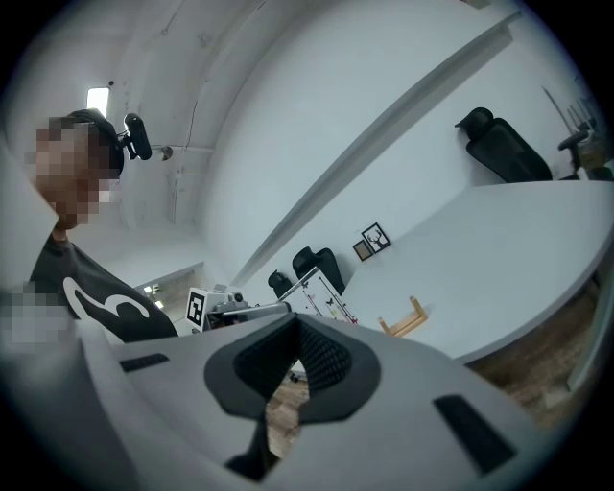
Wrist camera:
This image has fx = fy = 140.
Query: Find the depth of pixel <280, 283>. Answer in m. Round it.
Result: About 1.6 m.
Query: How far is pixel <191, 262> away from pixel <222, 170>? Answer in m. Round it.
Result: About 1.6 m.
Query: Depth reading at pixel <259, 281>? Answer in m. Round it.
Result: About 2.0 m.
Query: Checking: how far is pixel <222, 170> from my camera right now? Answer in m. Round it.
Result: About 1.6 m.
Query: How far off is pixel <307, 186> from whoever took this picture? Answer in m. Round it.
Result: About 1.1 m.
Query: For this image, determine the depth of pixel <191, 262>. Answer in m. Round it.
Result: About 2.2 m.
